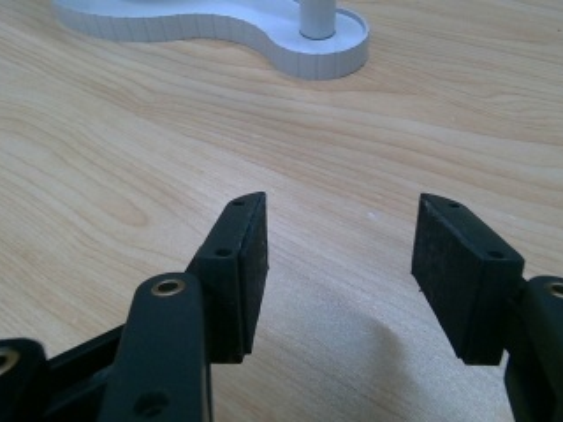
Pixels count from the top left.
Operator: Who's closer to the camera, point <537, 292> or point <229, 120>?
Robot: Point <537, 292>.
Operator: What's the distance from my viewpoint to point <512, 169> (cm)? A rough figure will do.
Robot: 16 centimeters.
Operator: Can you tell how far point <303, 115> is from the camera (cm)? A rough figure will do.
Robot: 19 centimeters.
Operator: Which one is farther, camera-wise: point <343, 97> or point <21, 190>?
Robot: Point <343, 97>.
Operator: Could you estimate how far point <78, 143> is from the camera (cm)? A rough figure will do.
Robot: 18 centimeters.
